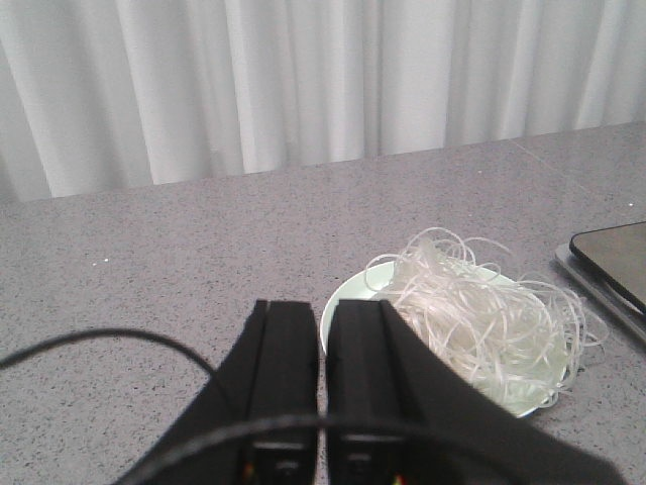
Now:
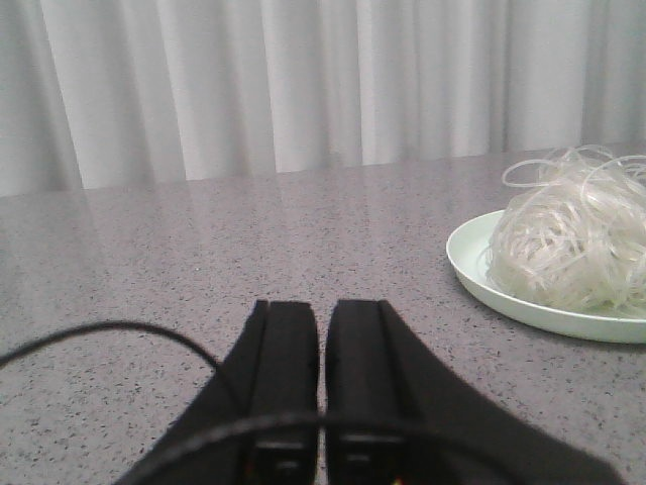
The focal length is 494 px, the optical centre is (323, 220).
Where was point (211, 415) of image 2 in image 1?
on the gripper
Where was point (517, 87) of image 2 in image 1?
[389, 89]
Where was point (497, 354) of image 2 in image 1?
hidden
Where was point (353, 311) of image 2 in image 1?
on the gripper
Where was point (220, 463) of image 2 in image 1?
on the gripper
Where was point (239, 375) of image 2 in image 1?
on the gripper
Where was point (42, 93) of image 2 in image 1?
out of view
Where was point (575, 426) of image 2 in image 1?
out of view
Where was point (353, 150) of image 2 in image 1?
[233, 150]
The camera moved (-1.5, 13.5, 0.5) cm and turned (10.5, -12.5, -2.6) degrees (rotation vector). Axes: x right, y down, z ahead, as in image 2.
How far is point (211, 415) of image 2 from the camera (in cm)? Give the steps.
Same point in image 1: it moves with the camera, so can't triangulate
Estimated depth ≈ 7.2 cm
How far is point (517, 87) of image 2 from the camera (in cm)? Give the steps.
Same point in image 1: (389, 89)
Lens distortion: small
With the camera's turn undone = (389, 89) rotated by (-10.5, 12.5, 2.6) degrees = (504, 184)
Shift in y = 184 − 87 = 97 px
Pixels from centre = 184 − 220 = -36 px
Depth = (focal length × move down − pixels from centre × move ahead) / shift = (494 × 13.5 − (-36) × 0.5) / 97 = (6669 − (-18)) / 97 = 6687 / 97 = 68.9 cm
